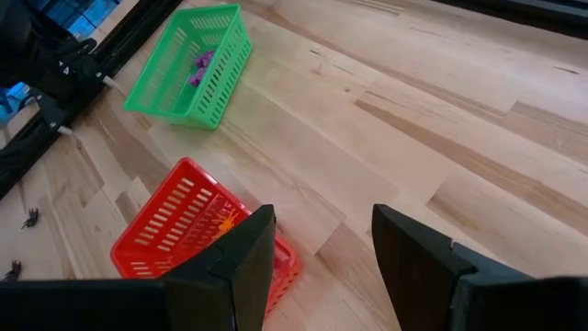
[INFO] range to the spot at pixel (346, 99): 303 millimetres
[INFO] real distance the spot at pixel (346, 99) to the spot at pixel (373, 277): 170 millimetres
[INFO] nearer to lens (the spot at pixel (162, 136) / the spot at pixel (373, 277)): the spot at pixel (373, 277)
